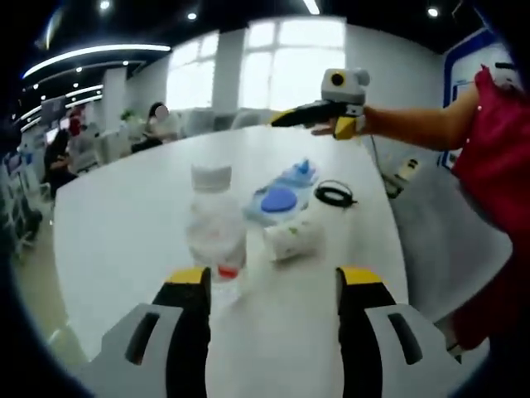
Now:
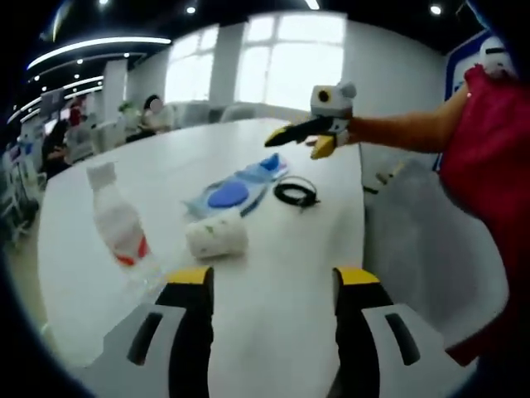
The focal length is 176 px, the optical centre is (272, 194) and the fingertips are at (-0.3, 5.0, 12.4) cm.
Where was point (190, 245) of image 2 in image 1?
[274, 246]
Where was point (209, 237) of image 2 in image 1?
[292, 238]
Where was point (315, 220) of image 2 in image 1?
[355, 220]
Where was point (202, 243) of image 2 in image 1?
[286, 244]
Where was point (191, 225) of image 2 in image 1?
[270, 228]
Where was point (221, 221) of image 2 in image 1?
[301, 223]
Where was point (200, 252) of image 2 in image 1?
[285, 253]
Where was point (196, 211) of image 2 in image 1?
[255, 216]
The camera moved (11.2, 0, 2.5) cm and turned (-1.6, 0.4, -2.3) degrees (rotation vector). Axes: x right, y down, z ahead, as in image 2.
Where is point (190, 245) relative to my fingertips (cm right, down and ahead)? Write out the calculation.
In image 1: (274, 246)
Lens distortion: too large to triangulate
Depth by eye ≈ 21.8 cm
Right of the camera ≈ -11.2 cm
Down from the camera ≈ 7.0 cm
From the fingertips = (right, down, depth) − fingertips = (-11.2, 7.0, 21.8) − (-0.3, 5.0, 12.4) = (-10.9, 2.0, 9.4) cm
Would closing now pinch that exact spot? no
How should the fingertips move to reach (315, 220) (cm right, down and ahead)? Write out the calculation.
In image 1: (355, 220)
Lens distortion: too large to triangulate
Depth by eye ≈ 36.7 cm
Right of the camera ≈ 9.2 cm
Down from the camera ≈ 5.7 cm
From the fingertips = (right, down, depth) − fingertips = (9.2, 5.7, 36.7) − (-0.3, 5.0, 12.4) = (9.5, 0.7, 24.3) cm
Would closing now pinch that exact spot? no
